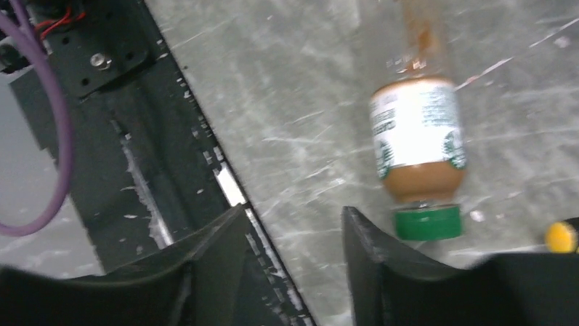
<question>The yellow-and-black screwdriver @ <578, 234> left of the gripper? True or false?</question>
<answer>false</answer>
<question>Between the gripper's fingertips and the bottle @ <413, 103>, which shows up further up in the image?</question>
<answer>the bottle @ <413, 103></answer>
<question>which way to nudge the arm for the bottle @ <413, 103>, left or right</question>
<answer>right</answer>
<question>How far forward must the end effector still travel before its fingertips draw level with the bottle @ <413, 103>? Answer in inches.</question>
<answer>2.7 in</answer>
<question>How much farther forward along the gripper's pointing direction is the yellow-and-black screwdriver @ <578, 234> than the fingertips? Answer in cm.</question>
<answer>1.1 cm</answer>
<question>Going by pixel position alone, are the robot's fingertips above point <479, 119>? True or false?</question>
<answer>false</answer>
